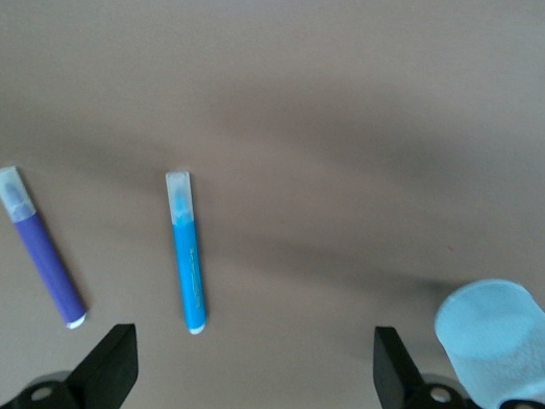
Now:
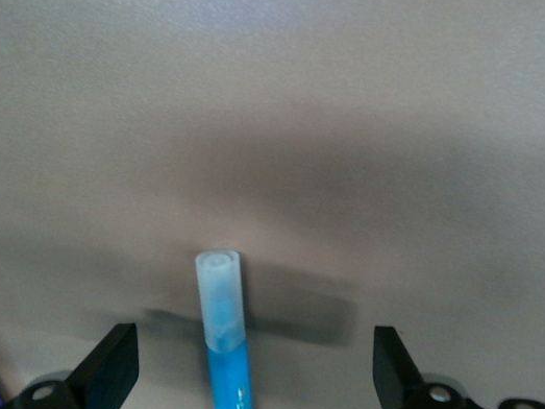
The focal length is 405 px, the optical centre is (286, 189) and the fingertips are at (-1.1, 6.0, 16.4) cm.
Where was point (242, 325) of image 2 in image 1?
[191, 211]
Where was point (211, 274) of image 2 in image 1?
[173, 182]
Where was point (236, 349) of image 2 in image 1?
[188, 223]
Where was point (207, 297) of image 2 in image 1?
[172, 195]
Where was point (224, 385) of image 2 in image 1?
[182, 245]
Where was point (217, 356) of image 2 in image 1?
[177, 227]
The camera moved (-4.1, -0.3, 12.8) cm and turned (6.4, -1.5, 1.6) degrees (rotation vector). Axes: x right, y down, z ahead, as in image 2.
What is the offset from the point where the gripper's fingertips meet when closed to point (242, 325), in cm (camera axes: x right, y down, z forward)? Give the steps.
Same point in image 1: (191, 211)
Lens distortion: small
Without the rotation = (191, 211) rotated by (-6.4, 1.5, -1.6) degrees = (202, 259)
Shift in y = 259 - 325 = -66 px
Pixels from centre = 259 - 189 = 70 px
Depth = (focal length * move down - pixels from centre * move ahead) / shift = (405 * (-0.3) - 70 * 12.8) / (-66) = (-121.5 - 896) / (-66) = -1017.5 / (-66) = 15.4 cm
Right of the camera = (x - centre x) * depth / focal length = (242 - 286) * 15.4 / 405 = -1.7 cm
Down from the camera = (y - centre y) * depth / focal length = (325 - 189) * 15.4 / 405 = 5.2 cm
From the fingertips = (right, down, depth) - fingertips = (-1.7, 5.2, 15.4) - (-1.1, 6.0, 16.4) = (-0.6, -0.8, -1.0) cm
Between the fingers? yes
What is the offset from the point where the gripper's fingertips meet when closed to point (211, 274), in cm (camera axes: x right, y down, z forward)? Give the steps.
Same point in image 1: (173, 182)
Lens distortion: small
Without the rotation = (173, 182) rotated by (-6.4, 1.5, -1.6) degrees = (184, 230)
Shift in y = 230 - 274 = -44 px
Pixels from centre = 230 - 189 = 41 px
Depth = (focal length * move down - pixels from centre * move ahead) / shift = (405 * (-0.3) - 41 * 12.8) / (-44) = (-121.5 - 524.8) / (-44) = -646.3 / (-44) = 14.7 cm
Right of the camera = (x - centre x) * depth / focal length = (211 - 286) * 14.7 / 405 = -2.7 cm
Down from the camera = (y - centre y) * depth / focal length = (274 - 189) * 14.7 / 405 = 3.1 cm
From the fingertips = (right, down, depth) - fingertips = (-2.7, 3.1, 14.7) - (-1.1, 6.0, 16.4) = (-1.6, -2.9, -1.7) cm
Between the fingers? no
